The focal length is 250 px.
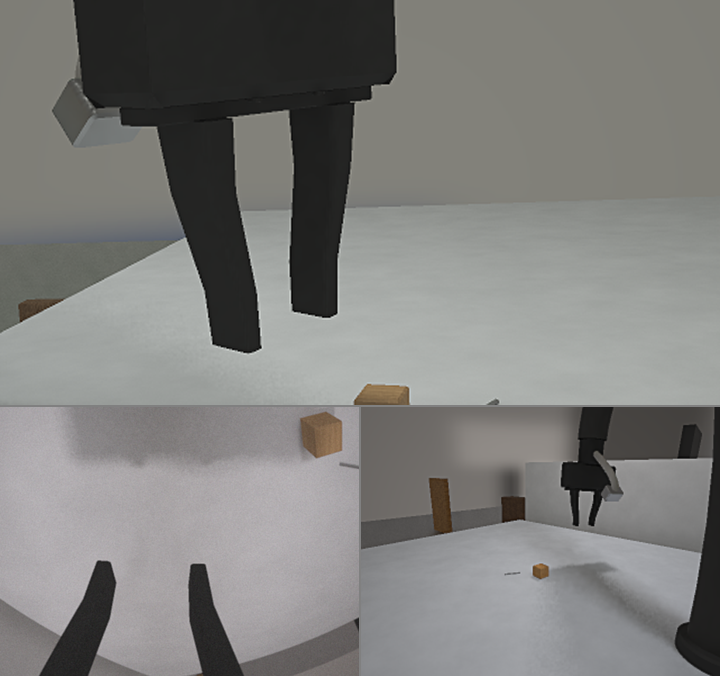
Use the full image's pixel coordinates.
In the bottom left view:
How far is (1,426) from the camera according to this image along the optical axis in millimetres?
148

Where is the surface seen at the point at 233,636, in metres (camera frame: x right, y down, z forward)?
(0.098, 0.174, 0.428)

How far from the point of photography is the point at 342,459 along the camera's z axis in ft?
0.619

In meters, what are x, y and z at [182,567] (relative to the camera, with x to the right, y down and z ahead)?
(0.004, 0.028, 0.275)

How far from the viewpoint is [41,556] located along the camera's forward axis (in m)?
0.254

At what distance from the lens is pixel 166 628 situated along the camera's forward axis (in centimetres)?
38.5

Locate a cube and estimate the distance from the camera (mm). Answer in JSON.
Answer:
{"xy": [321, 434], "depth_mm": 147}

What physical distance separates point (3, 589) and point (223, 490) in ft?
1.094

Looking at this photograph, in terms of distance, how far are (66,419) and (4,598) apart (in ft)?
1.029

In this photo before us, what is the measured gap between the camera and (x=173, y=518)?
0.742ft

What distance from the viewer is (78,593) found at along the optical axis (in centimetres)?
30.5

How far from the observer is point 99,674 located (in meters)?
0.509

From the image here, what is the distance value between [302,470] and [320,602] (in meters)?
0.277

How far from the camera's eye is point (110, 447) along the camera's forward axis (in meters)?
0.173
